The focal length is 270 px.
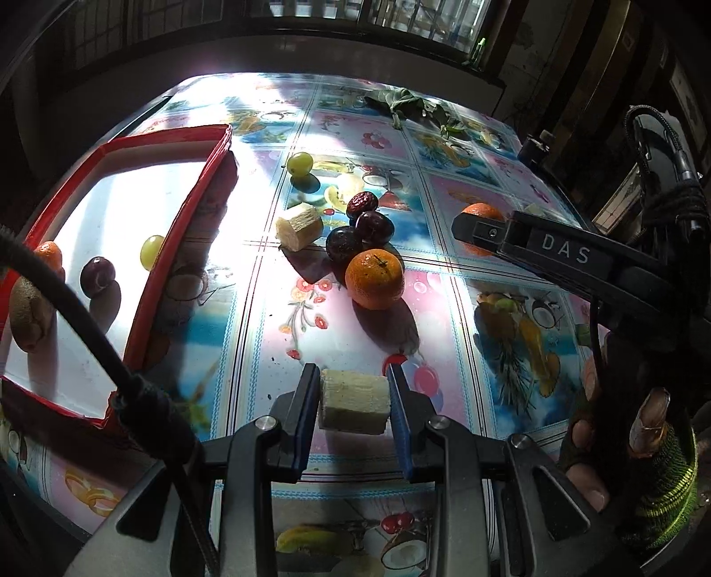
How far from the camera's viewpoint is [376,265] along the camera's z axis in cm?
15.3

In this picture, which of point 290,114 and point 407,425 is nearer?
point 407,425

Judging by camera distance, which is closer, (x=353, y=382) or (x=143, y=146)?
(x=353, y=382)

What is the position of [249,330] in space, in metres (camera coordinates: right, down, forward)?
(-0.060, 0.018, 0.150)

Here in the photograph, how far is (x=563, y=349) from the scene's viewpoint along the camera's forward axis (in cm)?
18.8

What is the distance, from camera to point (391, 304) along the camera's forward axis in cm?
16.3

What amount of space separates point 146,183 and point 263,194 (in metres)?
0.14

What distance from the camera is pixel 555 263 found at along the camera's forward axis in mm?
75

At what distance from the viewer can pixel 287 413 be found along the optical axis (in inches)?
3.32

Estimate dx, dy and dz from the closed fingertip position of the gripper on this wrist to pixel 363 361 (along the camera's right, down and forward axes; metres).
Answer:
(0.007, 0.000, 0.023)

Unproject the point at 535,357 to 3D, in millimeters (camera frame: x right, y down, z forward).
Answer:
(144, 45, 178)

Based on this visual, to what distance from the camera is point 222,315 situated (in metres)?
0.15

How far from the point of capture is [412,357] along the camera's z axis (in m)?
0.16

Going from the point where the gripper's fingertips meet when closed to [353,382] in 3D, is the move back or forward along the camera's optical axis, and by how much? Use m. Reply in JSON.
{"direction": "back", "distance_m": 0.024}

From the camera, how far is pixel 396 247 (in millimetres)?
208

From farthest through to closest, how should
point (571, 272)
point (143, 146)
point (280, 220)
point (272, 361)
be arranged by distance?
point (143, 146) > point (280, 220) > point (272, 361) > point (571, 272)

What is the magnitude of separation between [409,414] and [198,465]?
0.07m

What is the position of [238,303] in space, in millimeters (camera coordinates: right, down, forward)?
(-70, 2, 158)

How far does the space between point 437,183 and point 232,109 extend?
328mm

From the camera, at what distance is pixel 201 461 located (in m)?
0.06

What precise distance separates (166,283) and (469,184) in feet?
1.09

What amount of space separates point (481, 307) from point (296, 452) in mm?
172

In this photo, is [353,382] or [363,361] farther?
[363,361]

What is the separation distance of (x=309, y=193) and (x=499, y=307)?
0.19 metres

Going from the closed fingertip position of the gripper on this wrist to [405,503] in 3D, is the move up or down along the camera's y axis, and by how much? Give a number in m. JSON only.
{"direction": "down", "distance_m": 0.070}

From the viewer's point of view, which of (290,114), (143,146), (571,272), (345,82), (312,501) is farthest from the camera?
(345,82)

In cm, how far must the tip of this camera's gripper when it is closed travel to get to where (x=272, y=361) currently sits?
4.6
